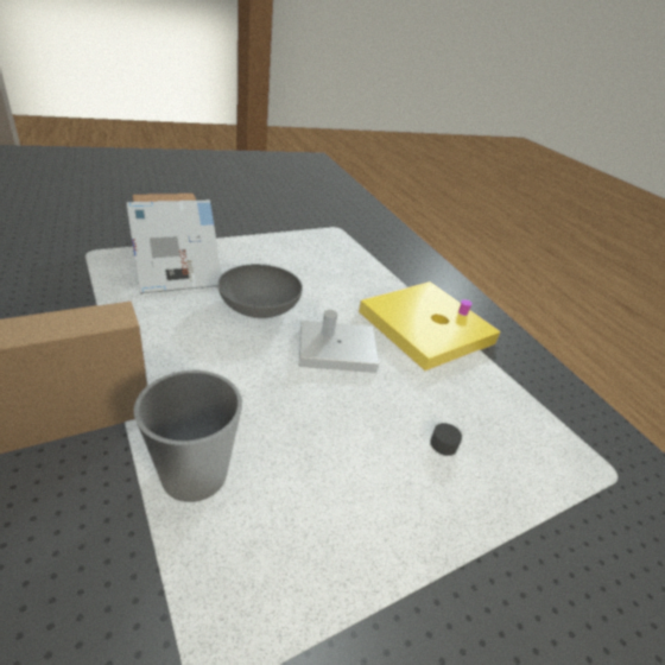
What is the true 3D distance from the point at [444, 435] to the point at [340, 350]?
14 cm

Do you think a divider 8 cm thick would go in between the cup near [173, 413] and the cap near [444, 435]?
yes

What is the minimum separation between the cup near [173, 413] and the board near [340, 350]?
13 cm

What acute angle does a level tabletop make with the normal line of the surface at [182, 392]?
8 deg

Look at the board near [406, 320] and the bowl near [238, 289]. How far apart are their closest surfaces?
7 cm

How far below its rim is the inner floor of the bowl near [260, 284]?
3 cm

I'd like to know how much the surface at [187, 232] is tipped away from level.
45 deg

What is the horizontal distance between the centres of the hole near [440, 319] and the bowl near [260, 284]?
22 cm

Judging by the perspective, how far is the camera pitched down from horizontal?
36 deg

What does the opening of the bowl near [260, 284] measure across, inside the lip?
10 cm

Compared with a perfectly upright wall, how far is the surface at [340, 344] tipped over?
89 deg

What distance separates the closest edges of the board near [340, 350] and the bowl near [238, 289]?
2 cm

